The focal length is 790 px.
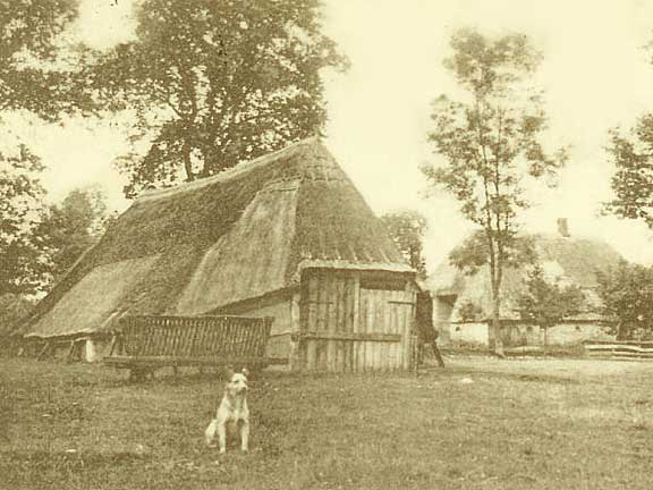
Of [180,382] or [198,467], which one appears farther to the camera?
[180,382]

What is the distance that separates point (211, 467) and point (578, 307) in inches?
1261

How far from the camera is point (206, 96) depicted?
2279 cm

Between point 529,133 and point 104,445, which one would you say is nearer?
point 104,445

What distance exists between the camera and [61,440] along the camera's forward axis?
809 centimetres

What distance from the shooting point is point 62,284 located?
24.2m

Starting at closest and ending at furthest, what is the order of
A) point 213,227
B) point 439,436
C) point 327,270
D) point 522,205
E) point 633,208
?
1. point 439,436
2. point 327,270
3. point 213,227
4. point 633,208
5. point 522,205

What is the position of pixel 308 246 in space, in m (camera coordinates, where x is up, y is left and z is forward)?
(-0.03, 0.35, 15.48)

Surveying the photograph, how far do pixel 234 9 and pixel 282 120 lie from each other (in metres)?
9.08

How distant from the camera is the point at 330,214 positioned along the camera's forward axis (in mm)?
16454

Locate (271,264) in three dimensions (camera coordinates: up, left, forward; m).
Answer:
(-0.40, 1.10, 15.67)

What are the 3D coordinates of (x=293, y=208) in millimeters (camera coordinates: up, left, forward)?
(780, 709, 16652)

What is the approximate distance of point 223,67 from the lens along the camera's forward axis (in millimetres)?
21016

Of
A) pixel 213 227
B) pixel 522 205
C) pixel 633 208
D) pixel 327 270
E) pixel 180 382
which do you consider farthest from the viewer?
pixel 522 205

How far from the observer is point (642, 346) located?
30.4 meters

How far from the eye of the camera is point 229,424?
26.2ft

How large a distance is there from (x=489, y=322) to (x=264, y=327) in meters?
30.3

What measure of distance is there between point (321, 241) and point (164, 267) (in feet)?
17.3

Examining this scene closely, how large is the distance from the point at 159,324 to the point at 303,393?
115 inches

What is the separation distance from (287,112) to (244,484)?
1851 cm

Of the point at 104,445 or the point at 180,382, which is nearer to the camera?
the point at 104,445

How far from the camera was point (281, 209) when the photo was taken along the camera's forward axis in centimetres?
1704

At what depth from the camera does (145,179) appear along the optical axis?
94.6 feet
